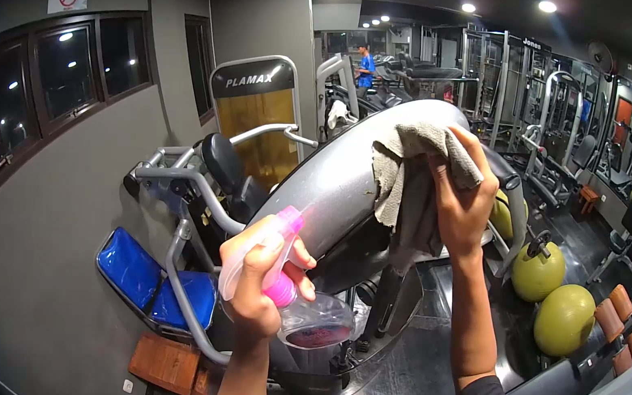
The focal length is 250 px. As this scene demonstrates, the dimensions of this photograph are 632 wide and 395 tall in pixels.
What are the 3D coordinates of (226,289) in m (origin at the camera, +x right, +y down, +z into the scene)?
(-0.066, 0.068, 0.167)

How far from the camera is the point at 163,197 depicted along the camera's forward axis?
127.4 cm

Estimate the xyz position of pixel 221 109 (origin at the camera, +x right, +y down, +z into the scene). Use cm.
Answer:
(-75.2, -69.3, 178.2)

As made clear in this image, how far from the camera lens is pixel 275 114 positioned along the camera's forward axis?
65.86 inches

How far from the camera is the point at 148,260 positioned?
1.20 meters

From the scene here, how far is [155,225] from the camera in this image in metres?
1.49

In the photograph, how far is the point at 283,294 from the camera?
19.5 centimetres

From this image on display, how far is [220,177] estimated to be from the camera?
3.711 feet

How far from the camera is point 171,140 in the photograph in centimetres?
168.9

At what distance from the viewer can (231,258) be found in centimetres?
17.3

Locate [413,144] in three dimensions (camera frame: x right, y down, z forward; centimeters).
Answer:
(9.5, -5.2, 22.7)

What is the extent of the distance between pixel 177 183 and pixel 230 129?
0.96 m

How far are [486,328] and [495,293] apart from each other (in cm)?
185.0

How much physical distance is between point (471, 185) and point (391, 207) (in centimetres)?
8.4

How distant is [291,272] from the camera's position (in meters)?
0.22
